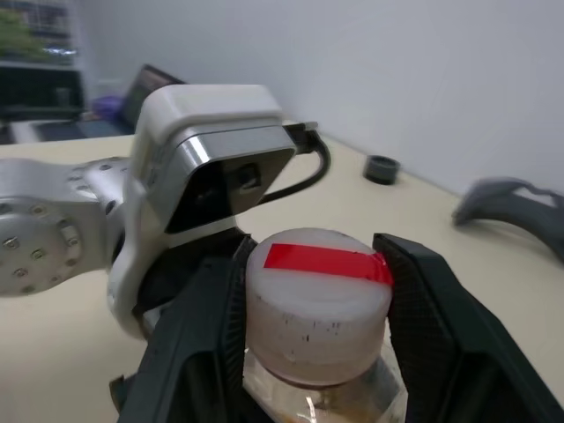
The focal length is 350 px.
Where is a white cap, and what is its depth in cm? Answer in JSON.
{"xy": [315, 323], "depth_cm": 7.6}
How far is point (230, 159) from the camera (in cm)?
10.8
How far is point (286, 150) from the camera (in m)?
0.123
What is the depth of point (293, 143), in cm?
12.5
